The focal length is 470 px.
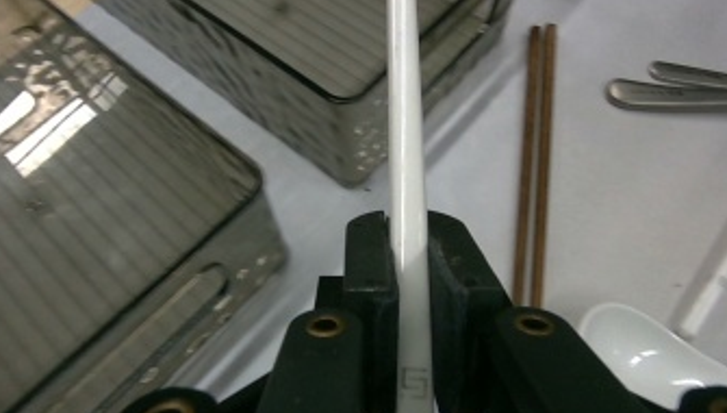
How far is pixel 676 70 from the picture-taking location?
0.283 metres

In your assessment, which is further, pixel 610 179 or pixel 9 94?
pixel 9 94

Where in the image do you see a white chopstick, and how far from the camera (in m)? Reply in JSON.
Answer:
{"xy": [404, 88], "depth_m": 0.117}

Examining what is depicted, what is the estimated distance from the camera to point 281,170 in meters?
0.264

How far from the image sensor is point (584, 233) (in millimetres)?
243

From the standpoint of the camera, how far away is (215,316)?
8.30 inches

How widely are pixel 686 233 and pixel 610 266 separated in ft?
0.151

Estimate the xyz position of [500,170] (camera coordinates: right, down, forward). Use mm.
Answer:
(75, -20, 260)

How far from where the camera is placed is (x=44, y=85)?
293 millimetres

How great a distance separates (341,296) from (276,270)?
0.517ft

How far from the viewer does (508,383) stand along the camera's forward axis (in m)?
0.064

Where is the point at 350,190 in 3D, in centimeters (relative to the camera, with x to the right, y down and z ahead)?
(-0.7, -0.9, 25.8)

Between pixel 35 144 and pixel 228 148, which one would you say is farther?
pixel 35 144

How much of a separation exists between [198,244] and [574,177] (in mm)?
199

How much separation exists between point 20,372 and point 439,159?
0.766 ft

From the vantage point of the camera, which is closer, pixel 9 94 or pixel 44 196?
pixel 44 196

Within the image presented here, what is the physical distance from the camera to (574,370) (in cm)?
6.0

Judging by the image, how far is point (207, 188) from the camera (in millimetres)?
258
